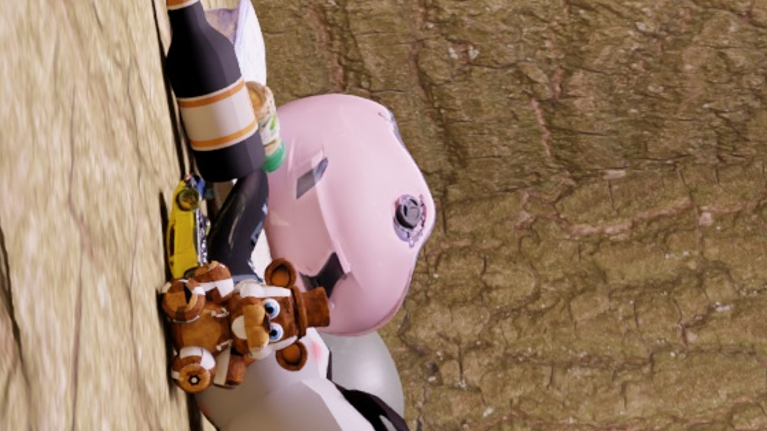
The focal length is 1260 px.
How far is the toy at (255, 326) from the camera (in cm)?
84.2
